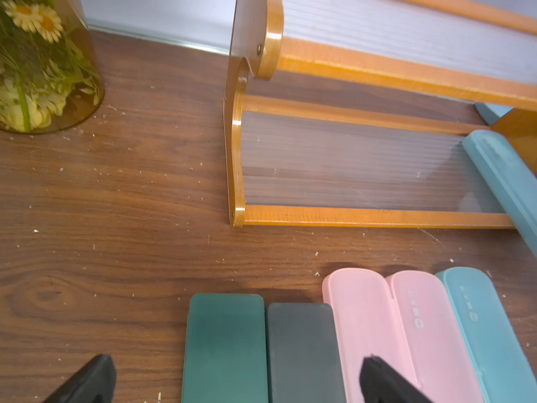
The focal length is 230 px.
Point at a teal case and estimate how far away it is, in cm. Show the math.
Position in the image: (224, 390)
Edges: (184, 356), (266, 356)
Size in the image = 266 - 184 = 82 px
Actual size: about 7.1 cm
Distance = focal length * actual size / size in the image = 230 * 7.1 / 82 = 19.9 cm
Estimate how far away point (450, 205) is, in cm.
34.8
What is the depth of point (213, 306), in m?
0.218
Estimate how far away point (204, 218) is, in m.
0.277
